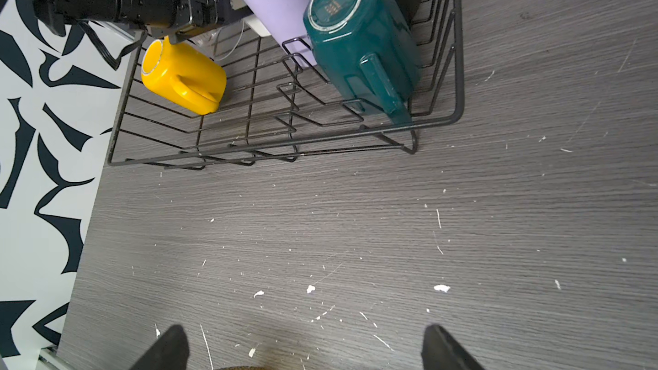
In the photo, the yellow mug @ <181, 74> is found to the left of the gripper.
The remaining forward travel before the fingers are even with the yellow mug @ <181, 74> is 354 mm.
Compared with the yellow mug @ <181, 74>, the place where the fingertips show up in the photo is lower.
